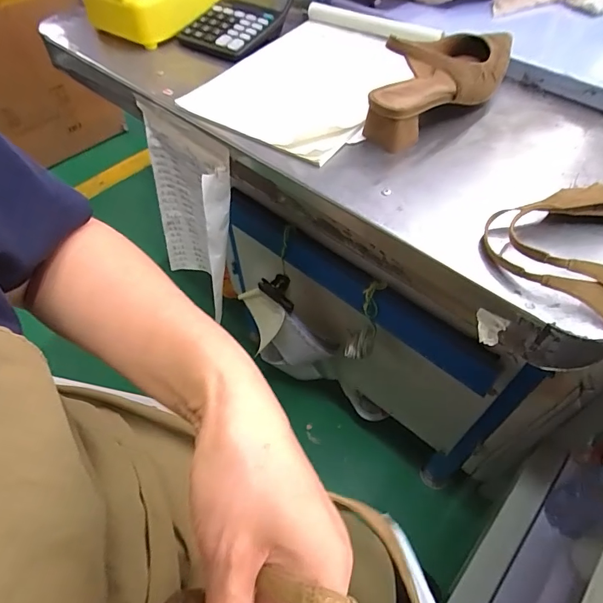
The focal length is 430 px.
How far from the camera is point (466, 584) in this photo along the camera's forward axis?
581 millimetres

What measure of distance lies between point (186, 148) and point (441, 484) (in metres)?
0.882

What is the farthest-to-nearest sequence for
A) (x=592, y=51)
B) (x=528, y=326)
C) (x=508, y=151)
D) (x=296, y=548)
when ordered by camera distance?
(x=592, y=51) → (x=508, y=151) → (x=528, y=326) → (x=296, y=548)

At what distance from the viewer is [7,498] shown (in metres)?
0.180

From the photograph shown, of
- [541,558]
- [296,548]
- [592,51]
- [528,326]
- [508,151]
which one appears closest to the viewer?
[296,548]

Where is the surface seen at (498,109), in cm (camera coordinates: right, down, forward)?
(23.4, -22.8, 50.9)

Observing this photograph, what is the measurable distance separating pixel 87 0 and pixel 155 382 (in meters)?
0.649

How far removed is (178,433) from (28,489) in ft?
0.816

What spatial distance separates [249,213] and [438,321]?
349 mm

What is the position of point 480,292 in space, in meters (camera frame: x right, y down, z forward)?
(0.147, -0.007, 0.353)

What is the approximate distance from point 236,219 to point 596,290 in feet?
1.784

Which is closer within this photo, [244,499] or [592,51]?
[244,499]

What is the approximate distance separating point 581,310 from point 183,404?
0.299 meters

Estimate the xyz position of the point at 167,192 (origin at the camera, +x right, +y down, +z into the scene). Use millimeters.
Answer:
(-206, -169, 666)

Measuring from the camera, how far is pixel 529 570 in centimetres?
57.9

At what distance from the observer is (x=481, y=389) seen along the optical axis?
0.560 m

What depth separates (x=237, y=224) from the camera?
0.737 metres

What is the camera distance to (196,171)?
1.889ft

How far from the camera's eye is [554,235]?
392mm

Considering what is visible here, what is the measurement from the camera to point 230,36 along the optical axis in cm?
60.3

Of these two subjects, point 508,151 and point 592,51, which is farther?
point 592,51

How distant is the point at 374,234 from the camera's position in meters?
0.398

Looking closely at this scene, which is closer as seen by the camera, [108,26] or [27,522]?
[27,522]
